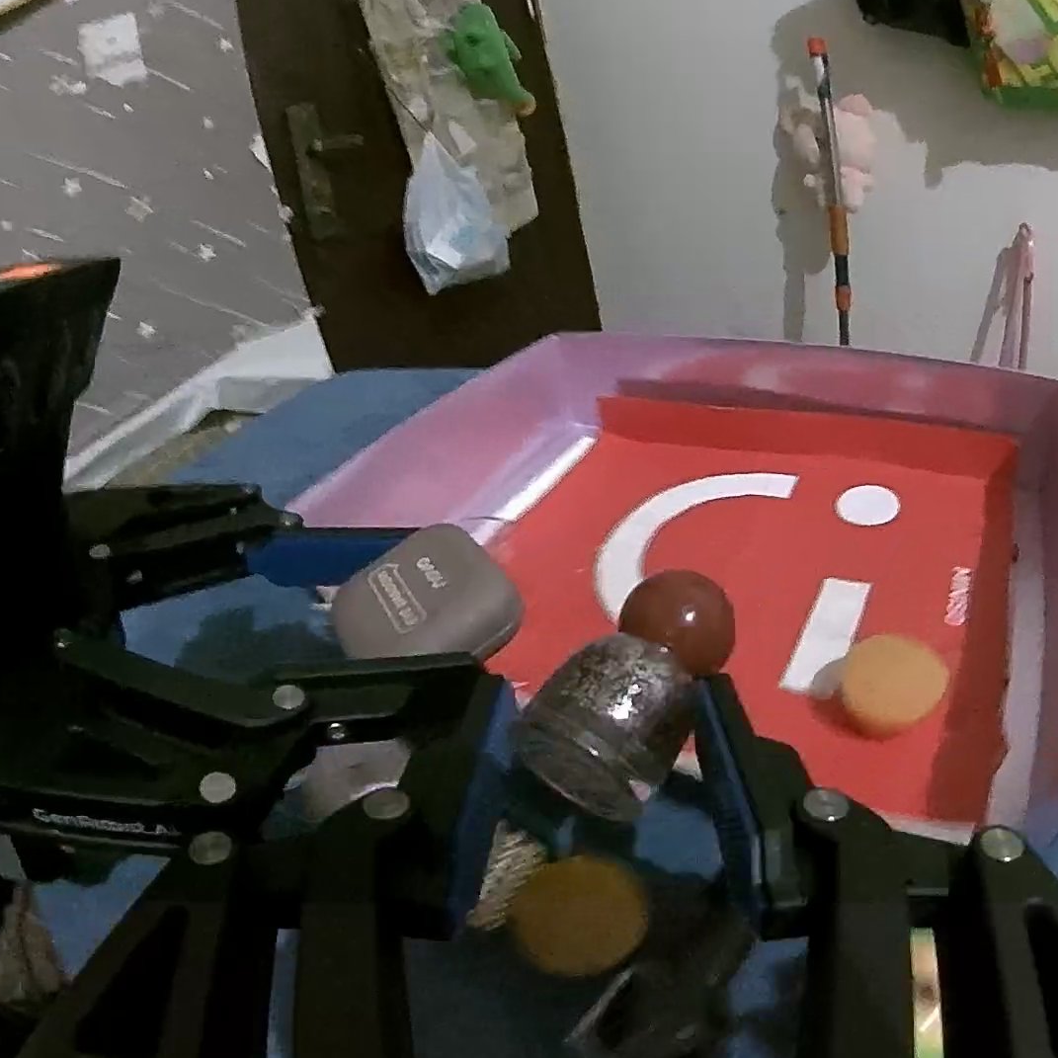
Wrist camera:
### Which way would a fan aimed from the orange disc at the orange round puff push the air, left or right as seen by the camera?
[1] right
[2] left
1

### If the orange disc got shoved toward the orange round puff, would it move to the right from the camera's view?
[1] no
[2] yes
2

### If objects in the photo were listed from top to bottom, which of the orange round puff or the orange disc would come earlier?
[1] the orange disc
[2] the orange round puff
2

